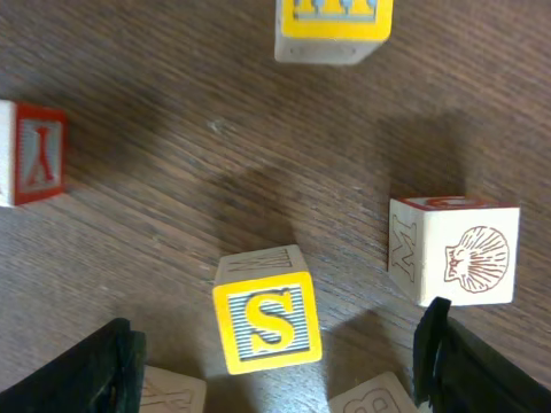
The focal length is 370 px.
**what is distance of the point at (478, 123) to the camera**
0.138m

**Report the point-to-point distance between the point at (478, 123) and the point at (383, 16).**
0.063m

**Range to the point at (383, 16)?**
0.099m

**From the camera, how far is the point at (175, 77)?**
0.129m

**How distant is the point at (253, 186) from the point at (175, 77)?**
0.047m

**What depth would a depth sensor at the camera report for the point at (253, 186)?**
0.136m

**Roughly how far is the point at (29, 119) from the point at (233, 227) in the actual scene?**
0.074m

**Tell me which of the point at (29, 119) and the point at (238, 127) is more distant from the lens.**
the point at (238, 127)

